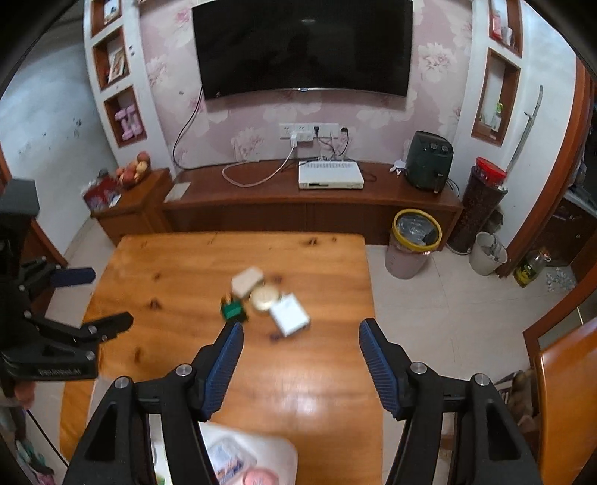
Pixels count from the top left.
What distance separates the point at (148, 351) from the camera, in cm? Digits only.
32.7
Is the point at (429, 386) further back in the scene than the point at (173, 167)?
No
which is nearer, the point at (252, 288) or the point at (215, 227)
point at (252, 288)
What's the distance from my viewpoint to the point at (310, 224), in cm? Digits only.
119.2
